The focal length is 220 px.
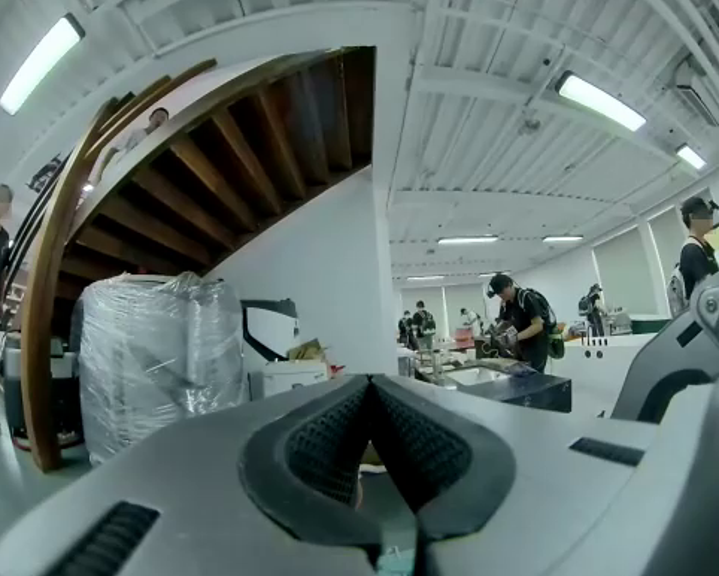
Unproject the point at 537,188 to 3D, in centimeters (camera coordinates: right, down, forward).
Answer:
(334.0, -180.1, 329.9)

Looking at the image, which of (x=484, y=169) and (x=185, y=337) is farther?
(x=484, y=169)

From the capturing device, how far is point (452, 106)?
1.873m

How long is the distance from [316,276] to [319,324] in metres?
0.513

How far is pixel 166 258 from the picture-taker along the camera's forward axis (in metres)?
2.025

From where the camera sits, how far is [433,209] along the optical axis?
4026 mm

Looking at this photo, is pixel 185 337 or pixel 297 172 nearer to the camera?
pixel 185 337

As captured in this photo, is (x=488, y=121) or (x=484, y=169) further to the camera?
(x=484, y=169)

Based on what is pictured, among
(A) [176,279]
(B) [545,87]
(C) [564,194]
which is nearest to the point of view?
(A) [176,279]

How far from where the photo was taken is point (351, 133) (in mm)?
2199

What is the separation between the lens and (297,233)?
249.6cm

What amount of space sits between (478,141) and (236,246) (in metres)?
3.291

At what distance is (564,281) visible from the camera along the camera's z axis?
205.99 inches

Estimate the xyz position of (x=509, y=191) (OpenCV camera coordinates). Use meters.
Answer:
(2.761, -1.732, 3.451)

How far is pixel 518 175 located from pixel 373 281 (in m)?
3.079

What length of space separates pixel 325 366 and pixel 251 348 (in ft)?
2.064

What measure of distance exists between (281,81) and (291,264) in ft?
5.728

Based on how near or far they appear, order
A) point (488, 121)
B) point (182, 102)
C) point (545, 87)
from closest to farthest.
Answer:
point (182, 102), point (545, 87), point (488, 121)

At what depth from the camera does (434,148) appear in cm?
253.2

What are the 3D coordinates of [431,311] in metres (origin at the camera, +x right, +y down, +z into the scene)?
(1.801, 0.595, 5.491)

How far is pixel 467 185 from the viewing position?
11.008 feet

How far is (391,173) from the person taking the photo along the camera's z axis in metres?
2.664

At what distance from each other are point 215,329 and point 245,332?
698 millimetres
